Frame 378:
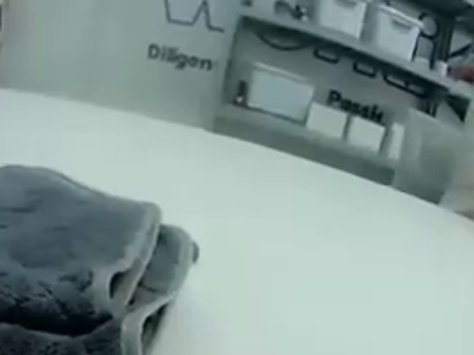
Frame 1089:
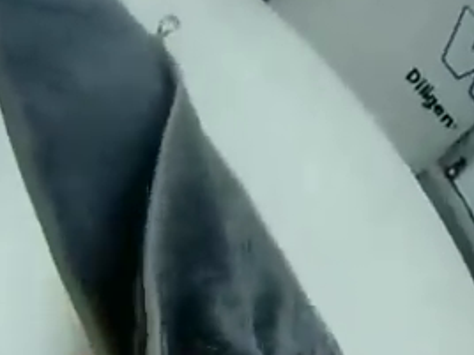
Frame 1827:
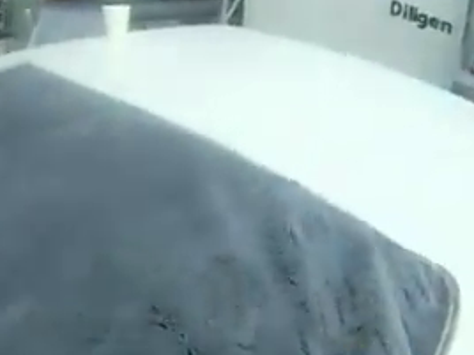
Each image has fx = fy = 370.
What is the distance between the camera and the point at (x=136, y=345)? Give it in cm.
16
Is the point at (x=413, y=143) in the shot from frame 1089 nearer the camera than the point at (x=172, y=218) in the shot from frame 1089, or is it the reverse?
point at (x=172, y=218) in the shot from frame 1089
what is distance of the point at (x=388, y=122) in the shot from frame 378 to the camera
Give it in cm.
258
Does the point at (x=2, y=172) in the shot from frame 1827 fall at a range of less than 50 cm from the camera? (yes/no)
Yes
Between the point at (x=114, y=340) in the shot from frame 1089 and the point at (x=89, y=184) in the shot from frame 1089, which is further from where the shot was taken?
point at (x=89, y=184) in the shot from frame 1089
